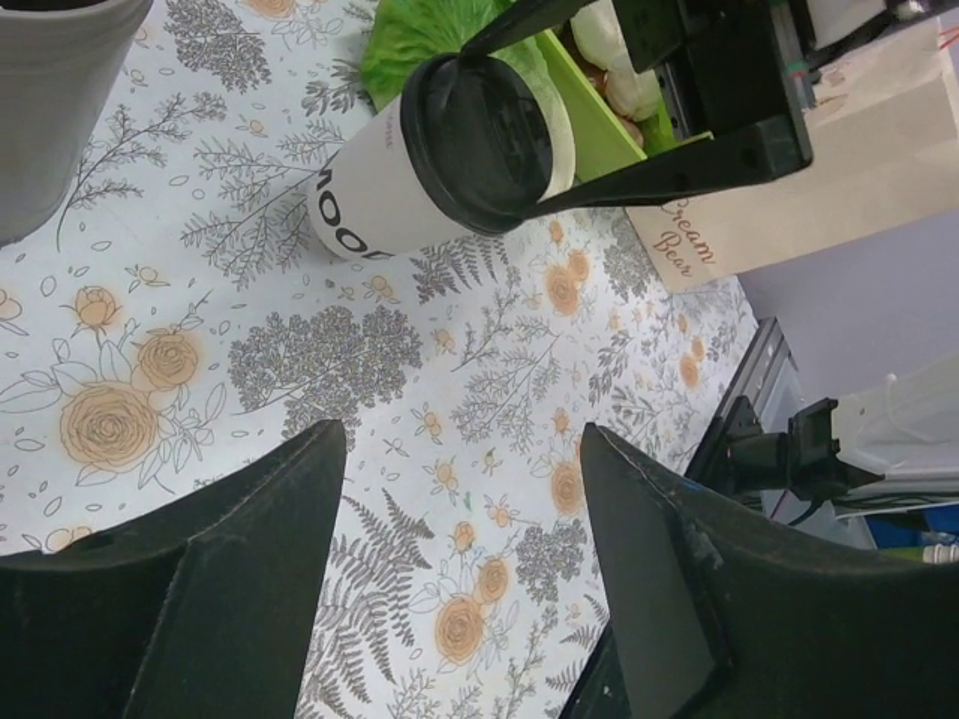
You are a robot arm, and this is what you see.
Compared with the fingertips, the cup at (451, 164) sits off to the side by 0.7 centimetres left.
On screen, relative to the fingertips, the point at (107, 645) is lower.
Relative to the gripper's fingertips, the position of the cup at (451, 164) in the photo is higher.
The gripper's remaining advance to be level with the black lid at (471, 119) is 17.6 centimetres.
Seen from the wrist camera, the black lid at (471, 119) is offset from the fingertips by 0.2 centimetres right.
